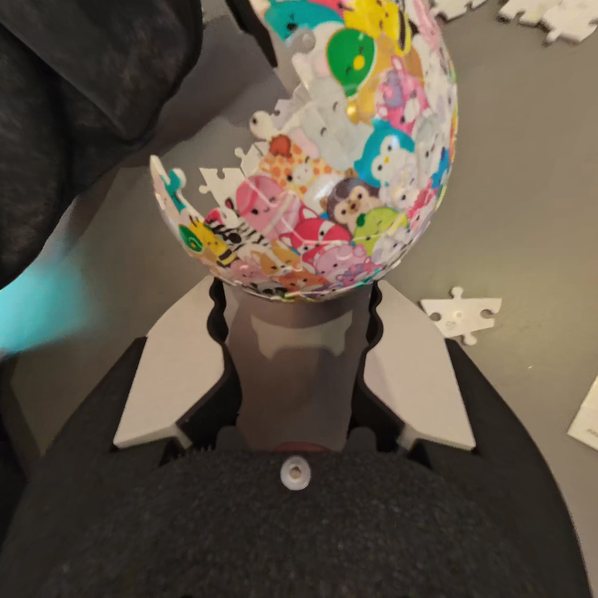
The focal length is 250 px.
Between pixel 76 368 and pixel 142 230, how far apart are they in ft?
0.521

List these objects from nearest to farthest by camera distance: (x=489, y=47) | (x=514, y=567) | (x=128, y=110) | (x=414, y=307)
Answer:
(x=514, y=567)
(x=414, y=307)
(x=489, y=47)
(x=128, y=110)

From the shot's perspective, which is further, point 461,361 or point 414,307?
point 414,307

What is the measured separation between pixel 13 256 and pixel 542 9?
469 millimetres

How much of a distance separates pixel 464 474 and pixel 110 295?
312mm

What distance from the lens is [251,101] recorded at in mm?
235

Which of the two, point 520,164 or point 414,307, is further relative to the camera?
point 520,164

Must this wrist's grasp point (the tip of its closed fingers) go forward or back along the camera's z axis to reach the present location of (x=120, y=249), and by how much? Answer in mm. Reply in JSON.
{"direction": "forward", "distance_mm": 123}

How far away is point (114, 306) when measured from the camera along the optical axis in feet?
0.837

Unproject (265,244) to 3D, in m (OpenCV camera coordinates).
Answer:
(-0.009, -0.016, 0.071)

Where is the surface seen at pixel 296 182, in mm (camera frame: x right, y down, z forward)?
(-1, -29, 62)

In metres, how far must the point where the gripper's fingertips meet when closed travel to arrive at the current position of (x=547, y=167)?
0.159

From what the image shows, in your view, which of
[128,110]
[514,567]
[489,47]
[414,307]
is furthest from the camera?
[128,110]

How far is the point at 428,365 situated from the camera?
77mm

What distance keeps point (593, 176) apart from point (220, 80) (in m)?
0.308

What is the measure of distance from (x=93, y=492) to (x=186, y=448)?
1.8 centimetres

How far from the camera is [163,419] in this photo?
0.062 metres

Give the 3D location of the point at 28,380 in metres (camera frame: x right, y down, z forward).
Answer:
(-0.306, 0.093, 0.284)

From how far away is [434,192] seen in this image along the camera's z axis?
79mm

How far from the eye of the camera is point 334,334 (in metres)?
0.174

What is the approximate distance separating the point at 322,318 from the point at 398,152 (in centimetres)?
12.6

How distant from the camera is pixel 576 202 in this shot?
0.139m

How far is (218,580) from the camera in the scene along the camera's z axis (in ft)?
0.122

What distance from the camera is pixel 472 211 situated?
0.156 meters

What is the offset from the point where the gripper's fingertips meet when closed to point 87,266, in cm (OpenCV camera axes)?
(-23.6, -2.6, 13.8)

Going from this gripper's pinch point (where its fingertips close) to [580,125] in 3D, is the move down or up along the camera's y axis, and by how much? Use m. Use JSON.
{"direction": "up", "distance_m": 0.089}

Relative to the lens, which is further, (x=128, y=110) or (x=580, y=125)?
(x=128, y=110)
